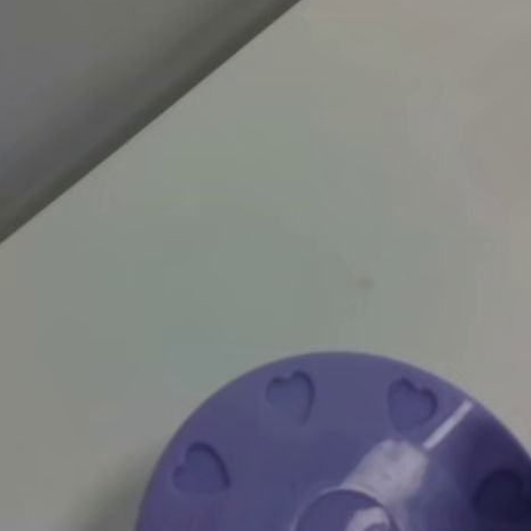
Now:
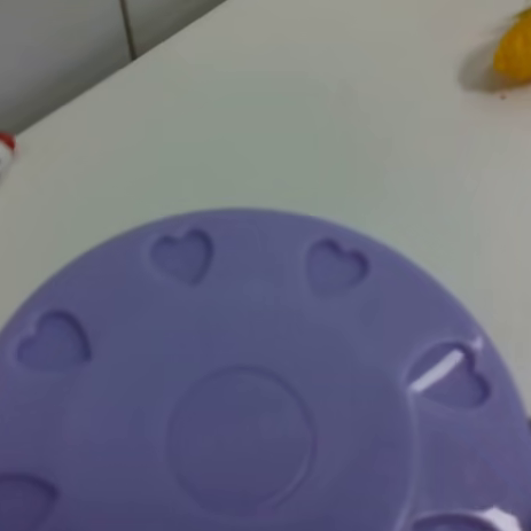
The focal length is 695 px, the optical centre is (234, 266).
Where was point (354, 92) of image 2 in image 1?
[387, 220]
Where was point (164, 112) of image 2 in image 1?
[30, 316]
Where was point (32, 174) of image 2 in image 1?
out of view
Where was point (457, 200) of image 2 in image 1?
out of view
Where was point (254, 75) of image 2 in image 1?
[198, 217]
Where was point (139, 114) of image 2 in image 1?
out of view
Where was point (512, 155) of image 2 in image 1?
out of view
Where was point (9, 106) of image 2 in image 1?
out of view
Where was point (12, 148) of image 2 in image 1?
out of view
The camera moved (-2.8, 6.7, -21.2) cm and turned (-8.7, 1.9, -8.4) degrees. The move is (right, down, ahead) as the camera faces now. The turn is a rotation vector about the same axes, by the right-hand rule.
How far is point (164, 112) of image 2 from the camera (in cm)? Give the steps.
Match in image 1: (30, 316)
Lens distortion: small
With the camera's turn undone = (30, 316) rotated by (8.7, -1.9, 8.4) degrees = (6, 178)
Disparity in x = 6 - 164 = -158 px
Pixels from centre = 6 - 234 = -228 px
Depth = (focal length × move right - pixels from centre × move ahead) / disparity = (695 × (-2.8) - (-228) × (-21.2)) / (-158) = (-1946 - 4833.6) / (-158) = -6779.6 / (-158) = 42.9 cm
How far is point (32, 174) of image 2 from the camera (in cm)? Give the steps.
Match in image 1: out of view, so can't triangulate
Depth by eye ≈ 39.8 cm
